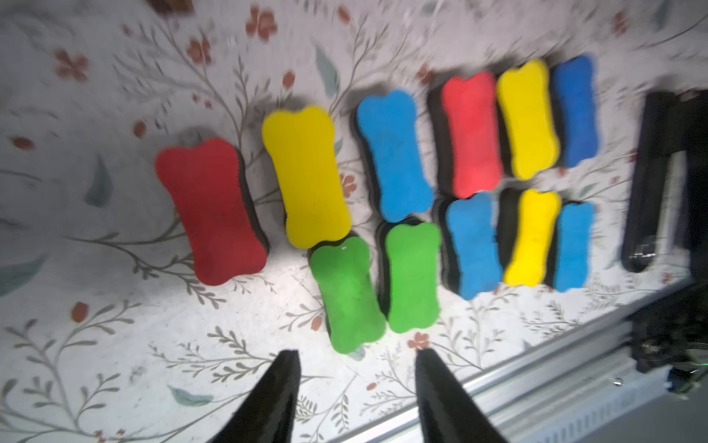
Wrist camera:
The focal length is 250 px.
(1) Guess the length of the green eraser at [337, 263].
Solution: Probably 6.4 cm.
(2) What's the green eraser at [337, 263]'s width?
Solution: Close to 3.2 cm.
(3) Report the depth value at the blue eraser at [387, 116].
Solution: Close to 14.2 cm.
